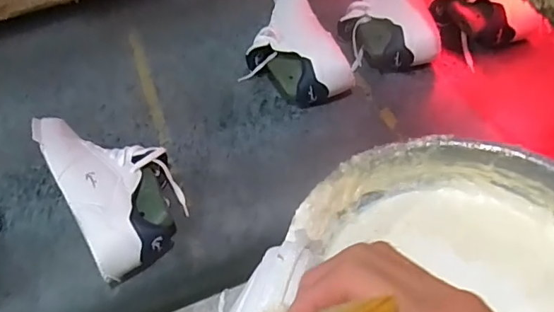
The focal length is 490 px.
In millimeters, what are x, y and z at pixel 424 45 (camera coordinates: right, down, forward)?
(230, -172, 757)

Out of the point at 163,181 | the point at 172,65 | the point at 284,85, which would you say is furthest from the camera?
the point at 172,65

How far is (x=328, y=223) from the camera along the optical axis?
50.7 cm

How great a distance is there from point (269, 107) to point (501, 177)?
1.231ft

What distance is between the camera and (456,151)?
1.732 feet

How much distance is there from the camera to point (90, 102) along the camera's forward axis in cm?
83.0

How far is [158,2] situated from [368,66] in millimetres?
462

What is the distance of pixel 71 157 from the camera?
63.6cm

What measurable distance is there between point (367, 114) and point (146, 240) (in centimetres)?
37.0

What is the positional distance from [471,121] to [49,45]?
0.77 metres

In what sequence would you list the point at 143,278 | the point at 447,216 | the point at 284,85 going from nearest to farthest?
1. the point at 447,216
2. the point at 143,278
3. the point at 284,85

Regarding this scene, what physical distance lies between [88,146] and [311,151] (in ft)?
1.02

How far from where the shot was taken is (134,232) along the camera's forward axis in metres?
0.57

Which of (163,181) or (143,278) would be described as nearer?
(143,278)

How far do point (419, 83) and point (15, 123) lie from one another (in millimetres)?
666

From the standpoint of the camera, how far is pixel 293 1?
827 millimetres

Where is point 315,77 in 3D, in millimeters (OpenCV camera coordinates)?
(58, -116, 723)

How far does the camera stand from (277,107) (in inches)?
30.61

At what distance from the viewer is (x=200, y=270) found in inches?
23.68

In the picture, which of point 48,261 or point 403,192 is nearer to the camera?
point 403,192

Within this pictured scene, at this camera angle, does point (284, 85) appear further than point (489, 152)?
Yes

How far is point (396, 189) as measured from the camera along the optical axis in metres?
0.55

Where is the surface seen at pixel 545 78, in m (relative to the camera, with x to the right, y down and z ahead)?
(0.420, -0.121, 0.753)
